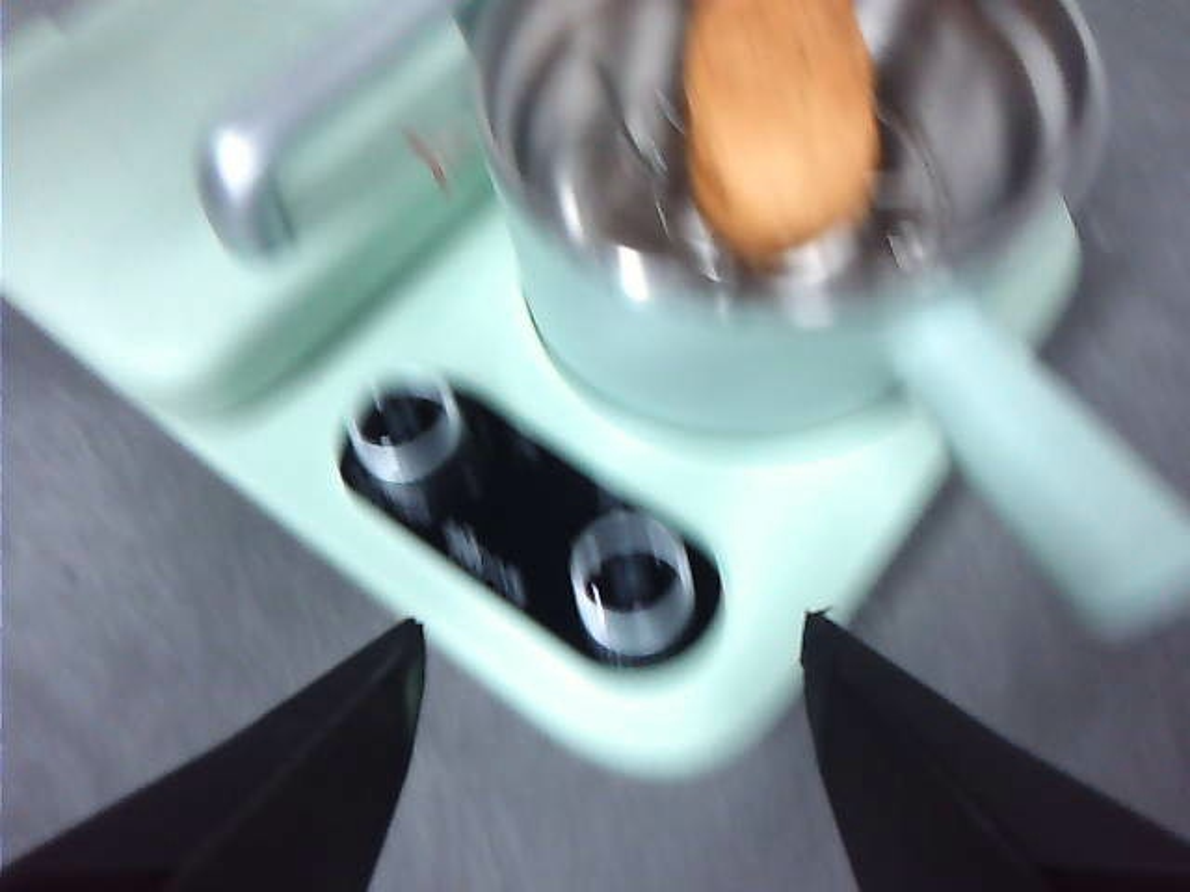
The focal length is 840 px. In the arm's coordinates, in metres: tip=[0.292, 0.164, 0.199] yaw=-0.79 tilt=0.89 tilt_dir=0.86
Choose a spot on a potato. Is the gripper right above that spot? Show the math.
Potato: at (783, 114)
Going straight down, the gripper lands at: (652, 768)
Error right in the picture ~ 0.040 m
Error up in the picture ~ 0.142 m
Picture right, in the arm's axes = (cos(yaw), sin(yaw)) = (cos(-0.79), sin(-0.79)) = (0.704, -0.710)
Picture up, in the arm's axes = (-sin(yaw), cos(yaw)) = (0.710, 0.704)
Move = error right * picture right + error up * picture up = 0.040 * (0.704, -0.710) + 0.142 * (0.710, 0.704) = (0.129, 0.072) m
New position = tip + move = (0.292, 0.164) + (0.129, 0.072) = (0.421, 0.236) m
Distance to move = sqrt(0.129**2 + 0.072**2) = 0.148 m
Lined up (within 0.02 m)? 0.148 >= 0.02, so no
